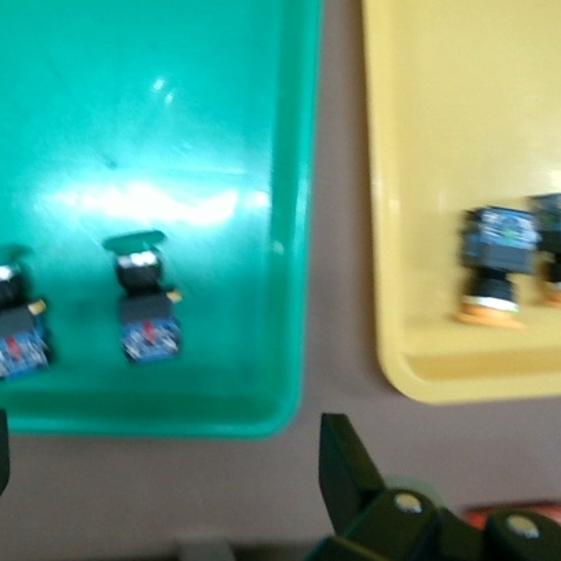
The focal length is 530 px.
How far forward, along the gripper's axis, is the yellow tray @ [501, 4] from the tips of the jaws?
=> 9.1 inches
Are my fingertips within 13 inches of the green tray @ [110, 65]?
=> yes
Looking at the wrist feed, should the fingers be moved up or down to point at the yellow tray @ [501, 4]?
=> up
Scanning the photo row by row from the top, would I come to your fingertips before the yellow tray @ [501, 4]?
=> no
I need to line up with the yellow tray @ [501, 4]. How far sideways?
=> 8.8 inches to the right
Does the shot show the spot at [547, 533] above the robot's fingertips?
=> no
